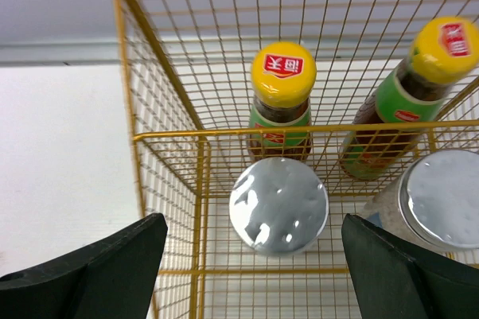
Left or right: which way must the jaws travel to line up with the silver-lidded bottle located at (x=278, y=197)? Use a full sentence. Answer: The side of the gripper that the silver-lidded bottle located at (x=278, y=197) is on is the right.
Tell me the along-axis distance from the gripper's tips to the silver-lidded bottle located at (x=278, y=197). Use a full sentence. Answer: Looking down the gripper's axis, the fingertips are behind the silver-lidded bottle located at (x=278, y=197) by 24mm.
